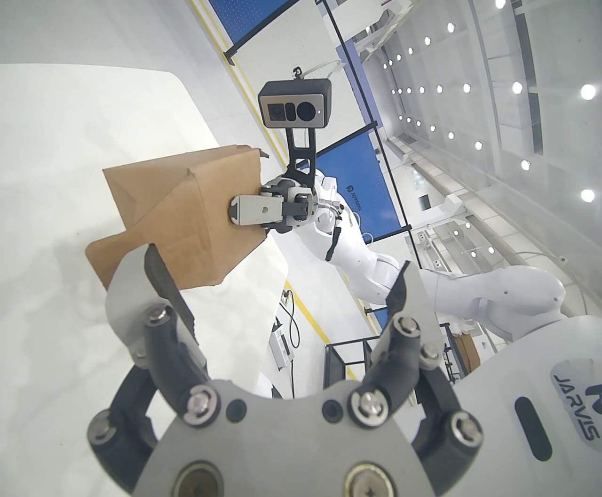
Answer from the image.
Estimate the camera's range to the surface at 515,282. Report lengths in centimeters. About 37.3 centimeters.
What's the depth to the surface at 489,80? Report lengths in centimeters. Approximately 347.9 centimeters.
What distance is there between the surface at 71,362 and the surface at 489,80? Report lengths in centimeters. approx 578.1 centimeters
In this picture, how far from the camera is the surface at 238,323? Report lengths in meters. Close to 0.452 meters.
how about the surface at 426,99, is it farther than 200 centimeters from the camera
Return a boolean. true
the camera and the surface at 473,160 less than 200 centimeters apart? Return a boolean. false
